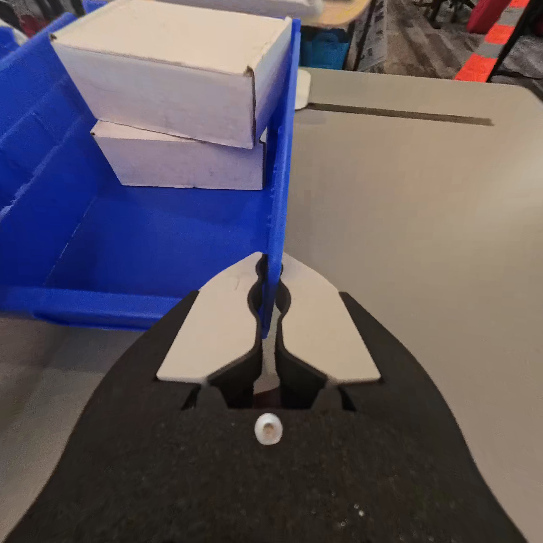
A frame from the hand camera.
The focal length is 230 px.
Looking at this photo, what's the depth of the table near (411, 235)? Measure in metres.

The distance between the lens and the table near (411, 235) is 0.262 m.

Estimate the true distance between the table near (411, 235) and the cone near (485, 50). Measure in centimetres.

As the crow flies, the table near (411, 235) to the cone near (485, 50) is 178.0 cm.

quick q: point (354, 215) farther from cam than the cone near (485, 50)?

no

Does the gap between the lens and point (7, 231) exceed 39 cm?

no

